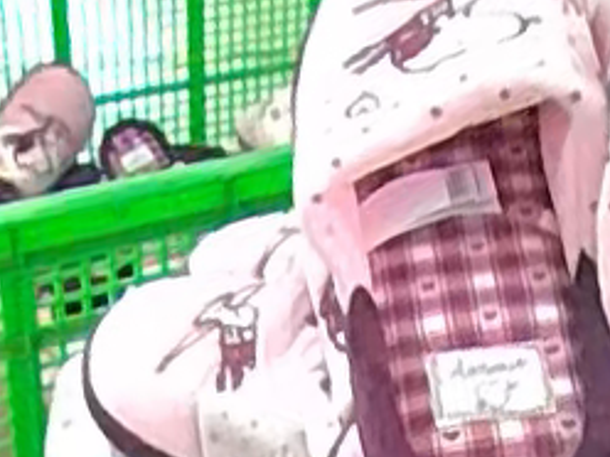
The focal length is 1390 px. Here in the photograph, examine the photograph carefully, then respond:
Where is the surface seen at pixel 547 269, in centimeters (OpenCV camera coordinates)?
(7.5, 1.2, 42.4)

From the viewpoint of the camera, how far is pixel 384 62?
44.4cm

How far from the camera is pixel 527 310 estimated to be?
0.41 metres

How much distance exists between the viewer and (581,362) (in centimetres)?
39.8

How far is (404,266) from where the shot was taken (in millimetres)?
429

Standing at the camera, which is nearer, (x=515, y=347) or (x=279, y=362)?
(x=515, y=347)

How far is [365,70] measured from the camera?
0.45m

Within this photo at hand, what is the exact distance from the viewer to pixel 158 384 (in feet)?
1.90

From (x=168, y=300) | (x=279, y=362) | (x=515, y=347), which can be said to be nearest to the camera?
(x=515, y=347)

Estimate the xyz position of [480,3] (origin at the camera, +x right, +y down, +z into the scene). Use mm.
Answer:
(57, -73, 449)

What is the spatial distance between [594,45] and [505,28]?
0.092ft

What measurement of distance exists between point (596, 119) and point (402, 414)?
0.336 ft

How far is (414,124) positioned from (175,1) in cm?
125.4

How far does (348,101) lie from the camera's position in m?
0.43

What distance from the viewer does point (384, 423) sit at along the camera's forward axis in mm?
389

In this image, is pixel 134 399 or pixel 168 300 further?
pixel 168 300

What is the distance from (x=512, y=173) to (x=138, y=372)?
0.21m

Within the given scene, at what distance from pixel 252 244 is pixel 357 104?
0.819 feet

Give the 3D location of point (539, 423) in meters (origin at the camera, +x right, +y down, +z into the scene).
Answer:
(0.066, 0.055, 0.386)

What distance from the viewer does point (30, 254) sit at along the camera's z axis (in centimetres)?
80.5

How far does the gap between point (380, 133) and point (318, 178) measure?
2.3 cm

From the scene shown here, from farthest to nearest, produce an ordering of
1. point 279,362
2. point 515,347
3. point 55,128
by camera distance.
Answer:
point 55,128, point 279,362, point 515,347
